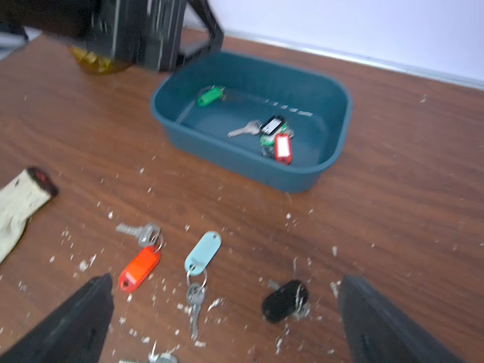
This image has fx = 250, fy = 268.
(1) Does a forward translation of 6 cm leave the gripper's fingertips short of the point level with the red-tagged key at x=145, y=262?
Solution: Yes.
(2) Hey, if someone wanted to slide the red-tagged key at x=145, y=262 so it lines up with the gripper, would they push it right or left in the photo?
Solution: Right.
(3) In this wrist camera shot, should the black-tagged key at x=279, y=304 be moved to the right or to the left to line up with the gripper?
Solution: Left.
